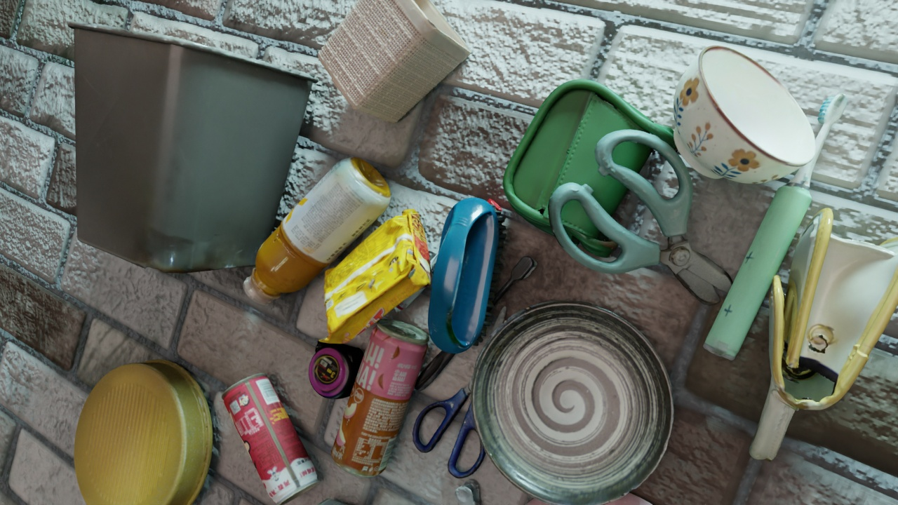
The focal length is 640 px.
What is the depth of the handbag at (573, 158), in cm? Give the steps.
Edge pixels: (622, 98), (545, 232)
Actual span parallel to the image plane ≈ 13.4 cm
Span in pixels = sqrt((622 - 545)^2 + (232 - 98)^2) = 155 px
Distance from the camera = focal length * actual span / span in pixels = 640 * 13.4 / 155 = 55.3 cm
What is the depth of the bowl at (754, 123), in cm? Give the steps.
Edge pixels: (673, 132), (814, 133)
Actual span parallel to the image plane ≈ 10.9 cm
Span in pixels = sqrt((814 - 673)^2 + (133 - 132)^2) = 141 px
Distance from the camera = focal length * actual span / span in pixels = 640 * 10.9 / 141 = 49.5 cm
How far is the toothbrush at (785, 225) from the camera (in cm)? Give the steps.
Edge pixels: (843, 94), (716, 354)
Actual span parallel to the image plane ≈ 22.8 cm
Span in pixels = sqrt((843 - 716)^2 + (354 - 94)^2) = 289 px
Distance from the camera = focal length * actual span / span in pixels = 640 * 22.8 / 289 = 50.5 cm
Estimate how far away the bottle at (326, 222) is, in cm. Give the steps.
Edge pixels: (377, 170), (250, 298)
Actual span parallel to the image plane ≈ 18.8 cm
Span in pixels = sqrt((377 - 250)^2 + (298 - 170)^2) = 180 px
Distance from the camera = focal length * actual span / span in pixels = 640 * 18.8 / 180 = 66.8 cm
